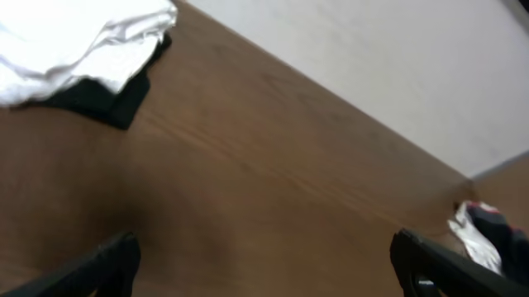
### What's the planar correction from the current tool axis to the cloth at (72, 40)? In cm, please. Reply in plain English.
You'd move 17.5 centimeters to the left and 5.5 centimeters up.

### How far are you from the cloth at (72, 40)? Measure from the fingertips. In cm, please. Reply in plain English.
About 26.1 centimeters straight-line.

